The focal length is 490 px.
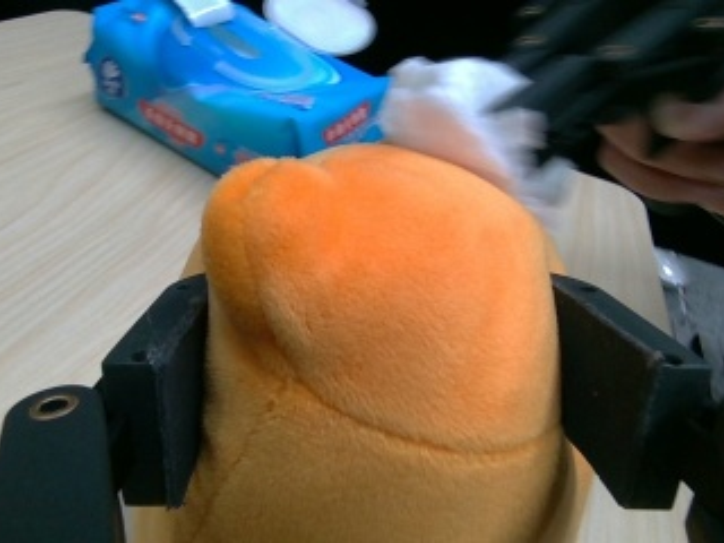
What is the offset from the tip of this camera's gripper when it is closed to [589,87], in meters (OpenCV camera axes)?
(0.057, -0.056, 0.019)

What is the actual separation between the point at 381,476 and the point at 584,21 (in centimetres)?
14.3

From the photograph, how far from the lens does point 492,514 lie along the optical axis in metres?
0.072

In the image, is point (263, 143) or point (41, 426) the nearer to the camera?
point (41, 426)

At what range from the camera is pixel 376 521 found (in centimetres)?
7.0

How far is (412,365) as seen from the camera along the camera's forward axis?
0.072 metres

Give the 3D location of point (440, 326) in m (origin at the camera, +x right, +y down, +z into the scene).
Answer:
(0.011, 0.008, 0.074)

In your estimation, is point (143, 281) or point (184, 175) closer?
point (143, 281)

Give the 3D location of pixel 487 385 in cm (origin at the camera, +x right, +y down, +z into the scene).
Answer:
(1.8, 1.7, 7.4)

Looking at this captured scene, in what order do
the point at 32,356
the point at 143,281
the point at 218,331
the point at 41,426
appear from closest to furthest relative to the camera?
the point at 41,426 → the point at 218,331 → the point at 32,356 → the point at 143,281

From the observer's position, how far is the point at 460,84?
12.2 centimetres

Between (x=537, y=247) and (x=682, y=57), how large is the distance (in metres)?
0.085

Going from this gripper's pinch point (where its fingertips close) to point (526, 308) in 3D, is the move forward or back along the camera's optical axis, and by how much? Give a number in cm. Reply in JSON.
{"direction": "back", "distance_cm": 3.3}

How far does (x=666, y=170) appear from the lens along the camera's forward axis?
196 mm

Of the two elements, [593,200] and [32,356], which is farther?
[593,200]

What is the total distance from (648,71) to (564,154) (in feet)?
0.093

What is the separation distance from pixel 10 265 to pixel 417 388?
23.6cm

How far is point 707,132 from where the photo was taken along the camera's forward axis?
0.157 metres

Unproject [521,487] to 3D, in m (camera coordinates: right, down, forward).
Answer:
(0.024, 0.032, 0.074)

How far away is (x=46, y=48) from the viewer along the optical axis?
411 mm

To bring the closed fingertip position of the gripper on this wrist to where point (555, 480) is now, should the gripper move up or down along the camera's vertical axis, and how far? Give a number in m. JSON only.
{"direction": "down", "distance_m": 0.026}

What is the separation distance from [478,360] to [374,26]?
1.170 ft

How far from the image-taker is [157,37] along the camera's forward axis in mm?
303

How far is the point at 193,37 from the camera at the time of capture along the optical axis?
0.307 metres

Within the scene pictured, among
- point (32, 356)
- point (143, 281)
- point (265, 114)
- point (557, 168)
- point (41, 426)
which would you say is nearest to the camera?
point (41, 426)

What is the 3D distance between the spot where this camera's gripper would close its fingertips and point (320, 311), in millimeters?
43

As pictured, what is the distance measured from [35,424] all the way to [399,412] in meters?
0.048
